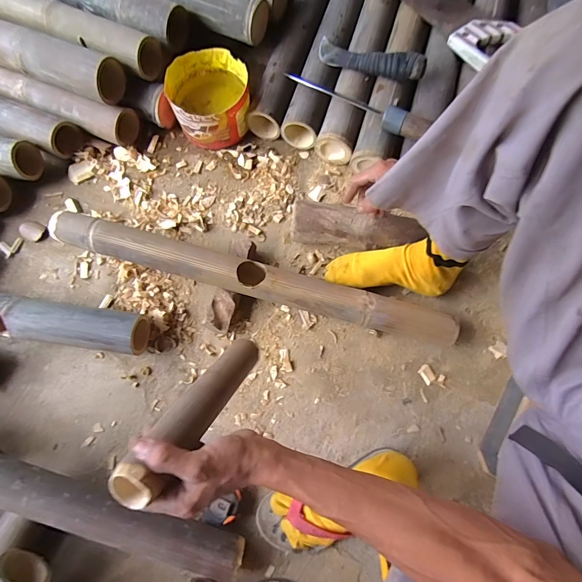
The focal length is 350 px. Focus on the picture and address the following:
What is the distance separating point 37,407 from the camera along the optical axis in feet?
1.879

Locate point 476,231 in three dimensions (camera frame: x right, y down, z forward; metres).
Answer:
(0.181, -0.058, 0.342)

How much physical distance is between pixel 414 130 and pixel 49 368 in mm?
722

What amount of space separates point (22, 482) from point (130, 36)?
0.714 metres

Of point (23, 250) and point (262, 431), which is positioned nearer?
point (262, 431)

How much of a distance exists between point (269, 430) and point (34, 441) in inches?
14.68

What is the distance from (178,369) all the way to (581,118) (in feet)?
1.896

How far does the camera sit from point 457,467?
1.794 feet

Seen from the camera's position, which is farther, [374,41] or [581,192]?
[374,41]

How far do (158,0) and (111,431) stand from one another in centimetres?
75.6

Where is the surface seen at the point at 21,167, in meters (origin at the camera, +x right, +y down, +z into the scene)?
(-0.487, -0.223, 0.635)

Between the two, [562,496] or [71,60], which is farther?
[71,60]

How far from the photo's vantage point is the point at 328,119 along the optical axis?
64.9 centimetres

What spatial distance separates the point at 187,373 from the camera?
591 millimetres

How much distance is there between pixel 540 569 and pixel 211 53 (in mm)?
832

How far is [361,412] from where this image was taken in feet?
1.876

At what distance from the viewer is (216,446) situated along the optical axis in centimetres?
30.7

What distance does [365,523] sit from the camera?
28.7 centimetres

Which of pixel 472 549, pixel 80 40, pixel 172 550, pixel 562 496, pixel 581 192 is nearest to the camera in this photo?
pixel 581 192

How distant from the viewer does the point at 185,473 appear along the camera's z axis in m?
0.289

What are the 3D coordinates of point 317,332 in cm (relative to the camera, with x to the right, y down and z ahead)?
(4.6, 7.2, 60.5)

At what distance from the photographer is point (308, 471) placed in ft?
1.022

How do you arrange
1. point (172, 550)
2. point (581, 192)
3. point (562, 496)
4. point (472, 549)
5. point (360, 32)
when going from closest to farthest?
point (581, 192), point (472, 549), point (562, 496), point (172, 550), point (360, 32)
